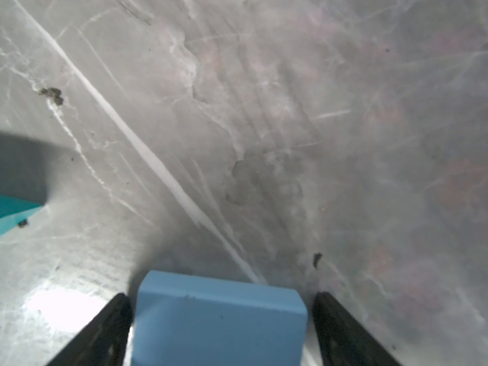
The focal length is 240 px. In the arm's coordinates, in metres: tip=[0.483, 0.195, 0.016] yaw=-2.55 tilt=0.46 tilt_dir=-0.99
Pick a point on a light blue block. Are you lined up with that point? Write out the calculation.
Light blue block: pixel (218, 327)
Spot straight below the gripper: (222, 310)
Offset right in the picture: about -0.002 m
Offset up in the picture: about 0.004 m
Picture right, in the arm's axes = (cos(yaw), sin(yaw)) = (cos(-2.55), sin(-2.55)) = (-0.830, -0.558)
Picture up, in the arm's axes = (-sin(yaw), cos(yaw)) = (0.558, -0.830)
Move = offset right * picture right + offset up * picture up = -0.002 * (-0.830, -0.558) + 0.004 * (0.558, -0.830) = (0.004, -0.002) m
New position = tip + move = (0.483, 0.195) + (0.004, -0.002) = (0.487, 0.193) m
Length of the move = sqrt(0.004^2 + (-0.002)^2) = 0.004 m
Lined up (within 0.02 m)? 0.004 < 0.02, so yes
